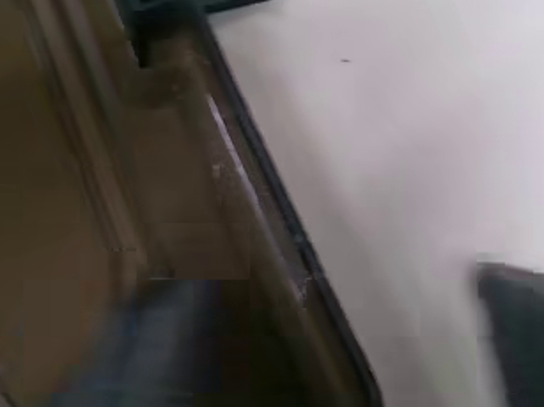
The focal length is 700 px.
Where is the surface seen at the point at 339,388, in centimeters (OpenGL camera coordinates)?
(0.8, -2.2, -8.3)

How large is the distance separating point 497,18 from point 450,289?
61mm

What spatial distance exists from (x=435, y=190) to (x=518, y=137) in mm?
20

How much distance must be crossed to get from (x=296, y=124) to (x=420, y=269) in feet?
0.11

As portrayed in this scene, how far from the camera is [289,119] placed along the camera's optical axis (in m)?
0.13

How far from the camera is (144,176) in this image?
10.6cm

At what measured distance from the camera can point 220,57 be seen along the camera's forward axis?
109 millimetres

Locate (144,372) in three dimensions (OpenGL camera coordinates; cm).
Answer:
(-1.3, -1.7, -7.0)

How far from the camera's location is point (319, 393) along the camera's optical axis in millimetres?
84

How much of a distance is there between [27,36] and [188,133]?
0.03 meters

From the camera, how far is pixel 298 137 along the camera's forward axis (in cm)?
12.5

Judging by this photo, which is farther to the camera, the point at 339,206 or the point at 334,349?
the point at 339,206

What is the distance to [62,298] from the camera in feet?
0.31

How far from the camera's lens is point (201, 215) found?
0.10m

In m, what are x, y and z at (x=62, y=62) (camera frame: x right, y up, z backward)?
(-0.034, 0.023, -0.114)

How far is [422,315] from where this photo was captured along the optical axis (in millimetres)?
107

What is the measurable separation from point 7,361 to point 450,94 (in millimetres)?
89

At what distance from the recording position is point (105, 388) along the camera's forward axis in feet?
0.22
